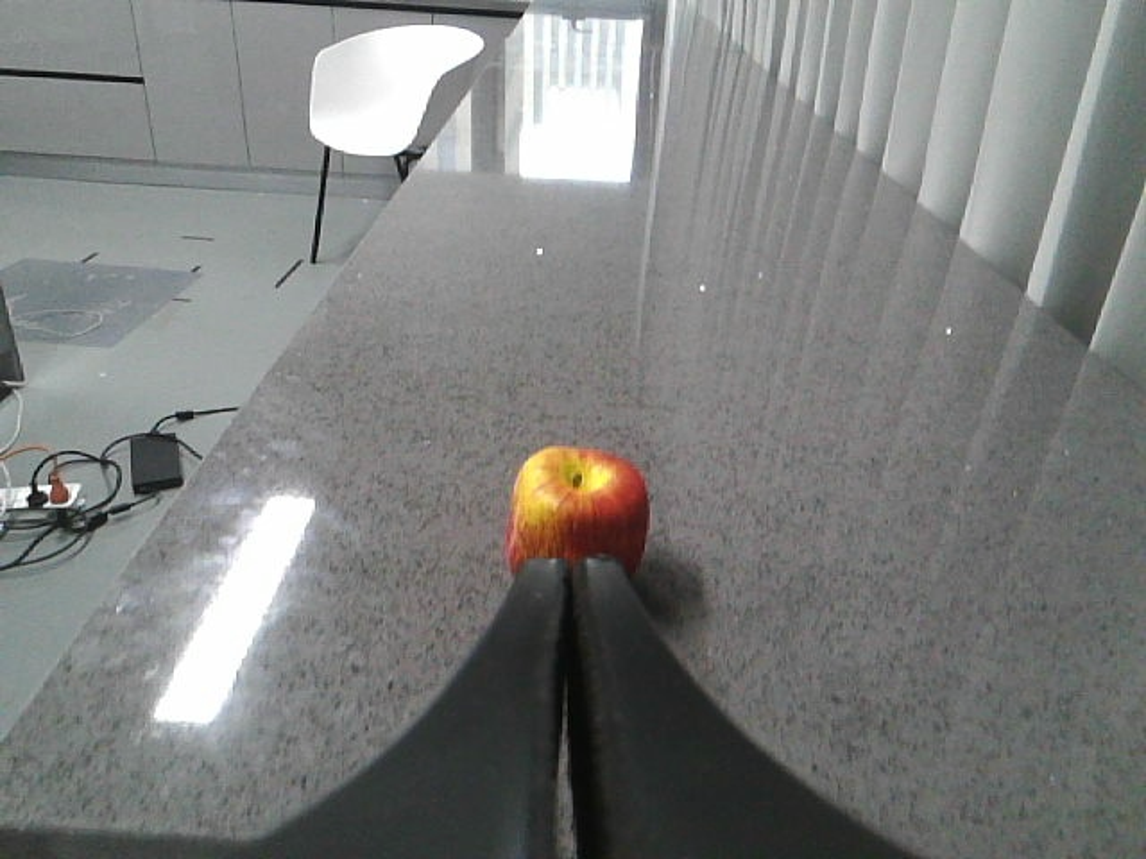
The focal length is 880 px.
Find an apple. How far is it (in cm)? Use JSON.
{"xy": [579, 505], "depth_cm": 40.0}
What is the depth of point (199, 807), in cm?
32.7
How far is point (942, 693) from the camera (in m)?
0.397
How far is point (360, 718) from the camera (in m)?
0.367
